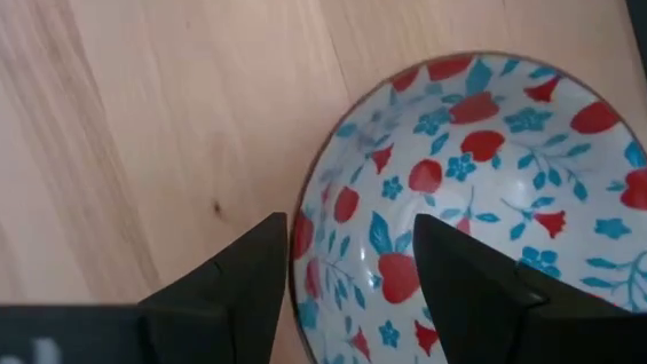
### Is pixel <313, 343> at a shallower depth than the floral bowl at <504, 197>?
Yes

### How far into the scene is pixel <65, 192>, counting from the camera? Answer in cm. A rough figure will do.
The depth is 14 cm.

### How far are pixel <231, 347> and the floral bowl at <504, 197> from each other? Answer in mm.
It comes to 131 mm.

